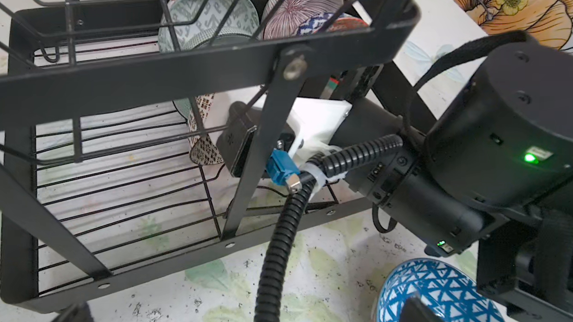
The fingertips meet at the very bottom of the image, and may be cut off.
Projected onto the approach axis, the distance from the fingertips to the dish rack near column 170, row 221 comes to 184 mm.
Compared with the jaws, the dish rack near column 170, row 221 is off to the left.
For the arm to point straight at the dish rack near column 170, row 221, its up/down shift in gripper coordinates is 118 mm down.
